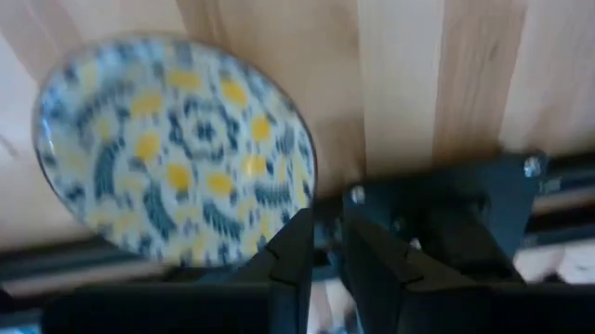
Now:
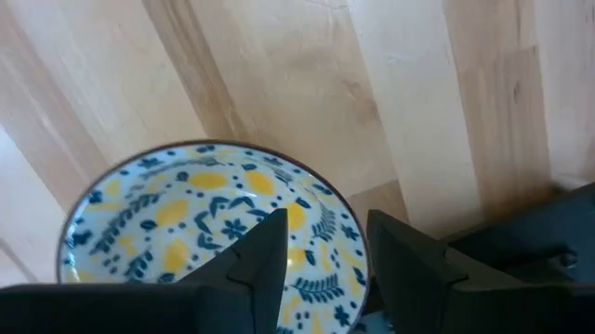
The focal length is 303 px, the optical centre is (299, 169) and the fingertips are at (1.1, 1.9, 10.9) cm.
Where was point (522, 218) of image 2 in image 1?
[460, 168]
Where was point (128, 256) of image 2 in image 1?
[102, 138]
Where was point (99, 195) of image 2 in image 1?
[75, 73]
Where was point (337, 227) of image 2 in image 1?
[295, 144]
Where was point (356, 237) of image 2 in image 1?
[309, 156]
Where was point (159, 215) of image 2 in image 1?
[134, 104]
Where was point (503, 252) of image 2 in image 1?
[436, 194]
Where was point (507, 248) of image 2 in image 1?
[440, 190]
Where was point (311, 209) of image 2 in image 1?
[277, 126]
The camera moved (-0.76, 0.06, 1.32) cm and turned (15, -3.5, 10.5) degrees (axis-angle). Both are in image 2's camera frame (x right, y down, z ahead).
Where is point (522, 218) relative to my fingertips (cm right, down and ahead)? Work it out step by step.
In image 1: (460, 168)
Lens distortion: small
With the camera's turn undone = (460, 168) rotated by (-15, 3.5, -10.5) degrees = (493, 217)
Disparity in x = 493 - 522 = -29 px
Pixels from centre = 493 - 299 = 194 px
Depth = (focal length * move right - pixels from centre * move ahead) / disparity = (303 * (-0.76) - 194 * 1.32) / (-29) = (-230.28 - 256.08) / (-29) = -486.36 / (-29) = 16.8 cm
Right of the camera = (x - centre x) * depth / focal length = (522 - 299) * 16.8 / 303 = 12.4 cm
Down from the camera = (y - centre y) * depth / focal length = (218 - 169) * 16.8 / 303 = 2.7 cm
Offset = (right, down, depth) - fingertips = (12.4, 2.7, 16.8) - (1.1, 1.9, 10.9) = (11.3, 0.8, 5.9) cm
Between the fingers? no
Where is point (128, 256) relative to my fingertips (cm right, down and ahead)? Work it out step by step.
In image 1: (102, 138)
Lens distortion: small
With the camera's turn undone = (102, 138) rotated by (-15, 3.5, -10.5) degrees = (128, 252)
Disparity in y = 252 - 256 = -4 px, too small to triangulate
Depth: about 13.5 cm
Right of the camera = (x - centre x) * depth / focal length = (128 - 299) * 13.5 / 303 = -7.6 cm
Down from the camera = (y - centre y) * depth / focal length = (256 - 169) * 13.5 / 303 = 3.9 cm
Offset = (right, down, depth) - fingertips = (-7.6, 3.9, 13.5) - (1.1, 1.9, 10.9) = (-8.7, 2.0, 2.6) cm
Between the fingers? no
